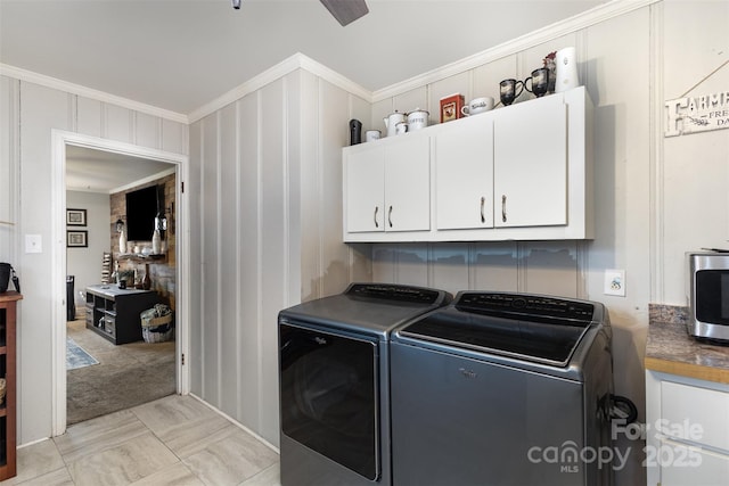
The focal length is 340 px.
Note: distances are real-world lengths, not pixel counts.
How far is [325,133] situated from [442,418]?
173cm

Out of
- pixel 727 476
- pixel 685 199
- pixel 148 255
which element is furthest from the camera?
pixel 148 255

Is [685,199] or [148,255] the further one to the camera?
[148,255]

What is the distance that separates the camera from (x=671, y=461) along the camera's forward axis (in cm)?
104

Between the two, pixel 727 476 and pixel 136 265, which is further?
pixel 136 265

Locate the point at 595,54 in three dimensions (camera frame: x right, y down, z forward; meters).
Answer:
(1.11, -0.91, 1.65)

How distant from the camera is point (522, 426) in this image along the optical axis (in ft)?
3.65

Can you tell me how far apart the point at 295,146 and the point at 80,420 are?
261 cm

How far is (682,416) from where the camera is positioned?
1.02 metres

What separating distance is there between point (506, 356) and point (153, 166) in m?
5.08

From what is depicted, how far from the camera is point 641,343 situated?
5.00 feet

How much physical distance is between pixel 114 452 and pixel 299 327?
1.61 metres

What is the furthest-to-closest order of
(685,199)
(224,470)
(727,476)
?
(224,470), (685,199), (727,476)

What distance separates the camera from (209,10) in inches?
64.2

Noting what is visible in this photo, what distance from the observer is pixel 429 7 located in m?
1.63

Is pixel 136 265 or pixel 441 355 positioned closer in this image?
pixel 441 355

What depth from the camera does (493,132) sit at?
1.64 meters

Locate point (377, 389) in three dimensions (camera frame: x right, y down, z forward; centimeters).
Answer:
(6, 63, 146)

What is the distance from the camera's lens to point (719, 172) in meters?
1.38

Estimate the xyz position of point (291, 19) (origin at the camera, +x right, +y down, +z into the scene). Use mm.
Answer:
(-368, -1117, 1713)

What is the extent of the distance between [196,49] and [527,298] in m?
2.25

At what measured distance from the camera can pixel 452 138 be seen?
1770 millimetres

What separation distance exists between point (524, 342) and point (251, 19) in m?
1.93
